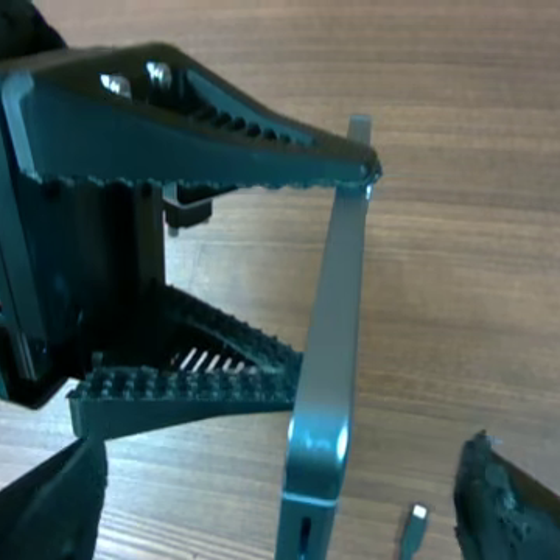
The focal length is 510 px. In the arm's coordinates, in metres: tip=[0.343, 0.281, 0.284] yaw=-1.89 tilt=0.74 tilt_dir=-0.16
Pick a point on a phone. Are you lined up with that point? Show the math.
Phone: at (324, 325)
Going straight down, the gripper lands at: (340, 443)
Error right in the picture ≈ 0.011 m (measured in the arm's xy plane; from this camera angle, the point appears left of the landing spot)
Error up in the picture ≈ 0.021 m
Picture right, in the arm's axes = (cos(yaw), sin(yaw)) = (cos(-1.89), sin(-1.89)) = (-0.314, -0.949)
Picture up, in the arm's axes = (-sin(yaw), cos(yaw)) = (0.949, -0.314)
Move = error right × picture right + error up × picture up = 0.011 × (-0.314, -0.949) + 0.021 × (0.949, -0.314) = (0.016, -0.017) m
New position = tip + move = (0.343, 0.281) + (0.016, -0.017) = (0.359, 0.264) m
Distance to move = √(0.016² + (-0.017)²) = 0.023 m
Lined up (within 0.02 m)? 0.023 ≥ 0.02, so no
